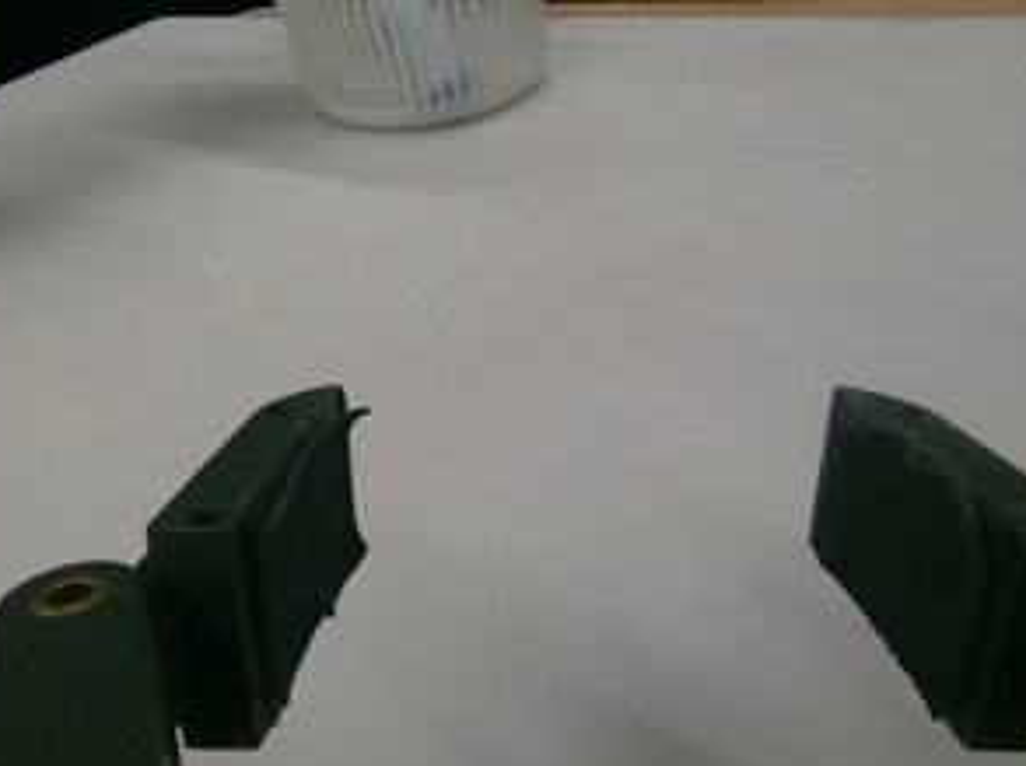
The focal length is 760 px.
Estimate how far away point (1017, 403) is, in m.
0.177
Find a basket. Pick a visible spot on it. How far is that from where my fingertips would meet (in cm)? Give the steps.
Where the fingertips would meet: pixel (583, 477), depth ≈ 11.2 cm
Basket: pixel (414, 61), depth ≈ 32.6 cm
Forward = object depth - fingertip depth = 32.6 - 11.2 = 21.4 cm
Right of the fingertips ≈ -5.5 cm
Down from the fingertips ≈ -16.4 cm
Distance = √(forward² + right² + down²) = √(21.4² + (-5.5)² + (-16.4)²) = 27.5 cm
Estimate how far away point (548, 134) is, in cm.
32.6
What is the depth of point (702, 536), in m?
0.163
